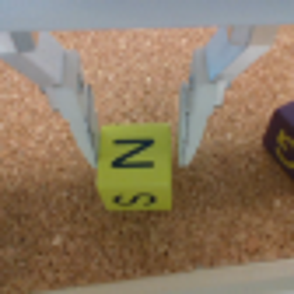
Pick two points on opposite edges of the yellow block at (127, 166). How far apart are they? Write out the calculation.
True size ≈ 3.3 cm
Edge pixels: (99, 166), (169, 166)
Size in the image = 169 - 99 = 70 px
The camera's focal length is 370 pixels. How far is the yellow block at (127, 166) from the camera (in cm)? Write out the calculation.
Distance = focal length · true size / size in the image = 370 · 3.3 / 70 = 17.4 cm
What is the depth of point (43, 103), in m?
0.239
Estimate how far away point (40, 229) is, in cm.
19.6
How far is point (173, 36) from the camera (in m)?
0.261
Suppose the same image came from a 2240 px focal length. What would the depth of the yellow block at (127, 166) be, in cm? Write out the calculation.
Distance = focal length · true size / size in the image = 2240 · 3.3 / 70 = 105.6 cm
